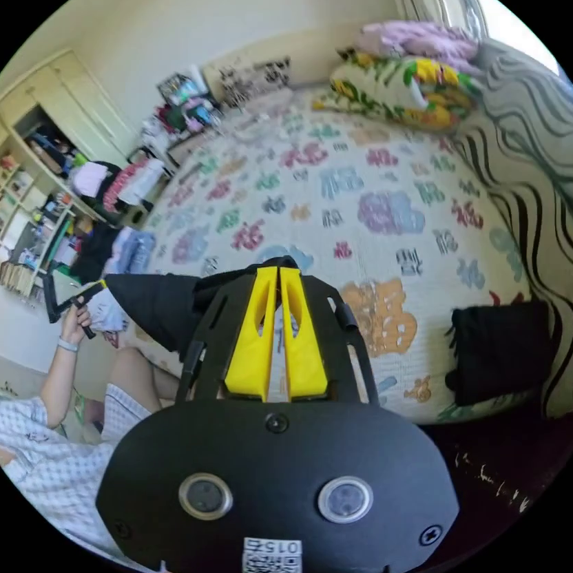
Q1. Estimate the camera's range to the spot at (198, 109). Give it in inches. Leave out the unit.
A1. 44.2

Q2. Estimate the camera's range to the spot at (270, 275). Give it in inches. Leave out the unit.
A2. 4.4

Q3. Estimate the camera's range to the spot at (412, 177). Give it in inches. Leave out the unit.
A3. 17.8

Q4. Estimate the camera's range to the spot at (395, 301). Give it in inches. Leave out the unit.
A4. 13.6

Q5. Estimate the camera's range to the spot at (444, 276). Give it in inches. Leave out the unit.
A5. 13.0

